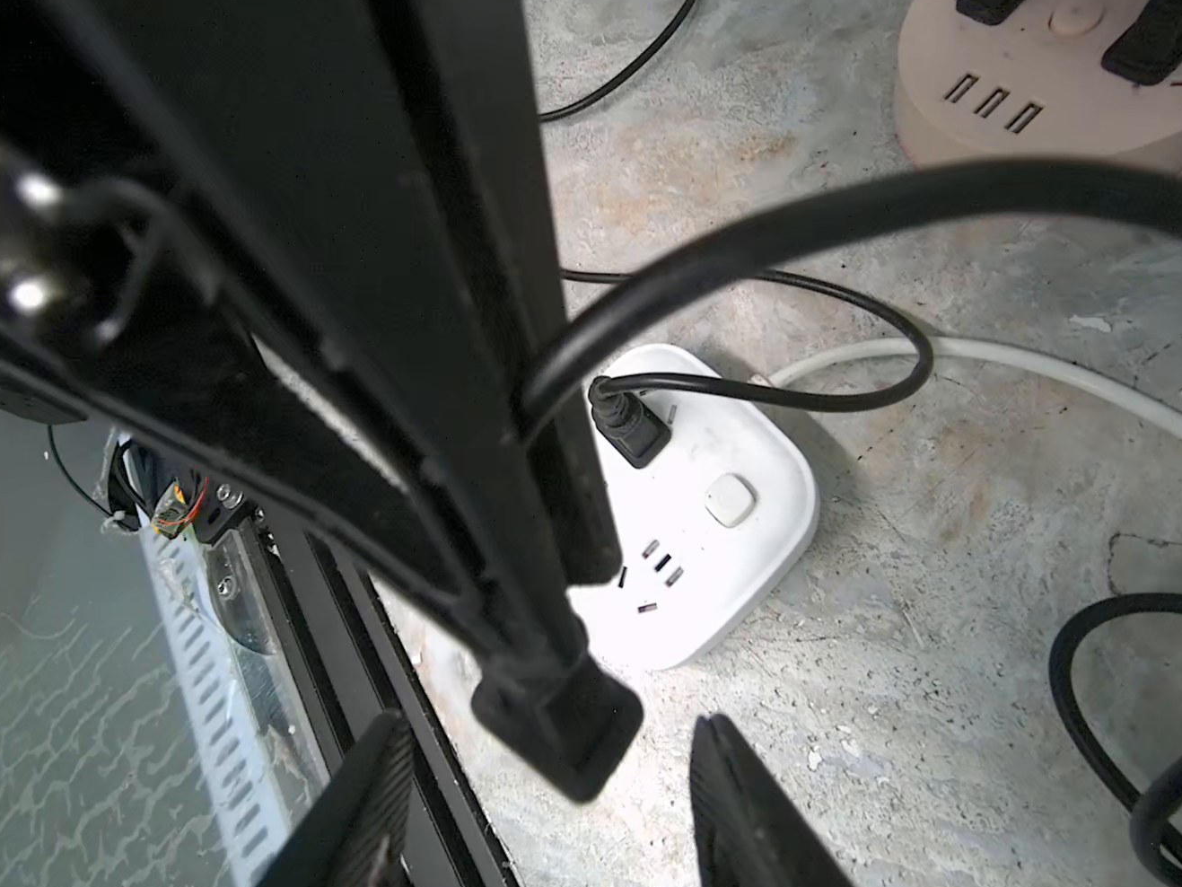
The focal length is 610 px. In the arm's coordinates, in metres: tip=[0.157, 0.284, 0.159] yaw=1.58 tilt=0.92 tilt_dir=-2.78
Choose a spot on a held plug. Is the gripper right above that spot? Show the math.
Held plug: at (582, 745)
Spot straight below the gripper: (542, 752)
Error right in the image: about 0.008 m
Error up in the image: about 0.001 m
Image right, in the arm's axes = (cos(yaw), sin(yaw)) = (cos(1.58), sin(1.58)) = (-0.009, 1.000)
Image up, in the arm's axes = (-sin(yaw), cos(yaw)) = (-1.000, -0.009)
Move = error right * image right + error up * image up = 0.008 * (-0.009, 1.000) + 0.001 * (-1.000, -0.009) = (-0.001, 0.008) m
Goal = tip + move = (0.157, 0.284) + (-0.001, 0.008) = (0.156, 0.292) m
Distance to move = sqrt((-0.001)^2 + 0.008^2) = 0.008 m
Lined up (within 0.02 m)? 0.008 < 0.02, so yes
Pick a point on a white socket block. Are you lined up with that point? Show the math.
White socket block: at (737, 545)
Spot straight below the gripper: (542, 752)
Error right in the image: about 0.017 m
Error up in the image: about 0.048 m
Image right, in the arm's axes = (cos(yaw), sin(yaw)) = (cos(1.58), sin(1.58)) = (-0.009, 1.000)
Image up, in the arm's axes = (-sin(yaw), cos(yaw)) = (-1.000, -0.009)
Move = error right * image right + error up * image up = 0.017 * (-0.009, 1.000) + 0.048 * (-1.000, -0.009) = (-0.048, 0.017) m
Goal = tip + move = (0.157, 0.284) + (-0.048, 0.017) = (0.109, 0.301) m
Distance to move = sqrt((-0.048)^2 + 0.017^2) = 0.051 m
Lined up (within 0.02 m)? 0.051 >= 0.02, so no
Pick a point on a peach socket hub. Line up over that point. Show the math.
Peach socket hub: at (1080, 87)
Spot straight below the gripper: (542, 752)
Error right in the image: about 0.145 m
Error up in the image: about 0.182 m
Image right, in the arm's axes = (cos(yaw), sin(yaw)) = (cos(1.58), sin(1.58)) = (-0.009, 1.000)
Image up, in the arm's axes = (-sin(yaw), cos(yaw)) = (-1.000, -0.009)
Move = error right * image right + error up * image up = 0.145 * (-0.009, 1.000) + 0.182 * (-1.000, -0.009) = (-0.183, 0.143) m
Goal = tip + move = (0.157, 0.284) + (-0.183, 0.143) = (-0.026, 0.427) m
Distance to move = sqrt((-0.183)^2 + 0.143^2) = 0.232 m
Lined up before moving (within 0.02 m)? 0.232 >= 0.02, so no
